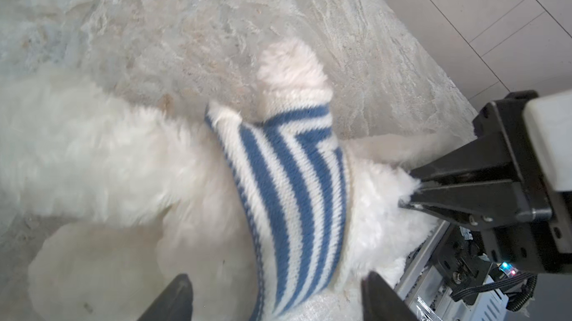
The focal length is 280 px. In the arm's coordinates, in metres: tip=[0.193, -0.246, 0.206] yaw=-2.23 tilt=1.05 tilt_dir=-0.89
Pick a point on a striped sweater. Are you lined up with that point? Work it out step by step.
Striped sweater: at (286, 159)
Going straight down, the gripper lands at: (234, 294)
Offset right in the picture ≈ 0.014 m
Offset up in the picture ≈ 0.055 m
Picture right, in the arm's axes = (cos(yaw), sin(yaw)) = (cos(-2.23), sin(-2.23)) = (-0.612, -0.790)
Picture up, in the arm's axes = (-sin(yaw), cos(yaw)) = (0.790, -0.612)
Move = offset right * picture right + offset up * picture up = 0.014 * (-0.612, -0.790) + 0.055 * (0.790, -0.612) = (0.035, -0.045) m
New position = tip + move = (0.193, -0.246) + (0.035, -0.045) = (0.228, -0.291) m
Length of the move = sqrt(0.035^2 + (-0.045)^2) = 0.057 m
Lined up (within 0.02 m)? 0.057 >= 0.02, so no
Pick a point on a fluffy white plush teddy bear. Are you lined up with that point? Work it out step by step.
Fluffy white plush teddy bear: at (88, 157)
Going straight down, the gripper lands at: (234, 294)
Offset right in the picture ≈ -0.074 m
Offset up in the picture ≈ 0.049 m
Picture right, in the arm's axes = (cos(yaw), sin(yaw)) = (cos(-2.23), sin(-2.23)) = (-0.612, -0.790)
Picture up, in the arm's axes = (-sin(yaw), cos(yaw)) = (0.790, -0.612)
Move = offset right * picture right + offset up * picture up = -0.074 * (-0.612, -0.790) + 0.049 * (0.790, -0.612) = (0.084, 0.028) m
New position = tip + move = (0.193, -0.246) + (0.084, 0.028) = (0.277, -0.218) m
Length of the move = sqrt(0.084^2 + 0.028^2) = 0.089 m
Lined up (within 0.02 m)? 0.089 >= 0.02, so no
